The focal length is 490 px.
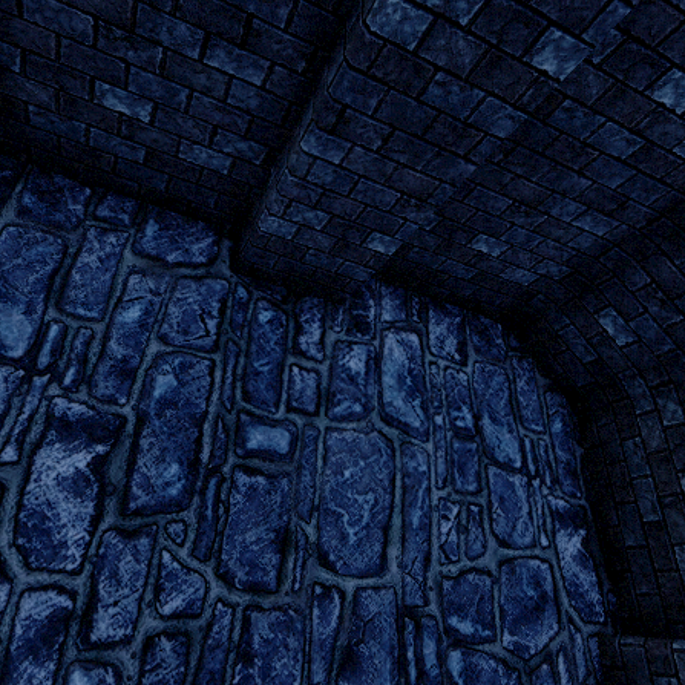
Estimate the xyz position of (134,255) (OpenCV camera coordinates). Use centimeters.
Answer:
(-152, -63, 342)

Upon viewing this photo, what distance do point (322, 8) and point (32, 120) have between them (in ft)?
6.62

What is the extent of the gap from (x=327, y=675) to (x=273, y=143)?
10.7ft

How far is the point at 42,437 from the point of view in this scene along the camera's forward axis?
106 inches

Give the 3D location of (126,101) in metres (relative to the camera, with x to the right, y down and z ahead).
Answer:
(-1.34, -1.49, 2.88)

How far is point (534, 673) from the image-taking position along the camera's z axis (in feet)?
11.7

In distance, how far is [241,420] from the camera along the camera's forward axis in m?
3.30

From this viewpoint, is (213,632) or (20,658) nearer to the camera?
(20,658)

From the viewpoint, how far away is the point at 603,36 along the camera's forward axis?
2.17 metres

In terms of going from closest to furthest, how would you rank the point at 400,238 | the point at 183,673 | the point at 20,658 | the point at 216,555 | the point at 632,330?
1. the point at 20,658
2. the point at 183,673
3. the point at 216,555
4. the point at 400,238
5. the point at 632,330

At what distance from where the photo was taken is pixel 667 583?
3887 mm

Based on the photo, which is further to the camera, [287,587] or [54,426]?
[287,587]

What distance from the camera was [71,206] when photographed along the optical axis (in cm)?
334

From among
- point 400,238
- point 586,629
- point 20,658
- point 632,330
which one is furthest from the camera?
point 632,330

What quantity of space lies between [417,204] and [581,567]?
3.21m

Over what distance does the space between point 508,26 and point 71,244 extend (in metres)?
2.89

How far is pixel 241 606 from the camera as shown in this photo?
285cm

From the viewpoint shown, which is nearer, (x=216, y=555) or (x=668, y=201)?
(x=216, y=555)

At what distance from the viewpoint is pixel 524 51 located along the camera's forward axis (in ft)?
7.31

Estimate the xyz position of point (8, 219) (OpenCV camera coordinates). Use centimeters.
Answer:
(-224, -82, 309)

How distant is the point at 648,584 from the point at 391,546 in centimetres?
211

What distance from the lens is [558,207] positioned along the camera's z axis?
11.8ft

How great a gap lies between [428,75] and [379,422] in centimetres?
241
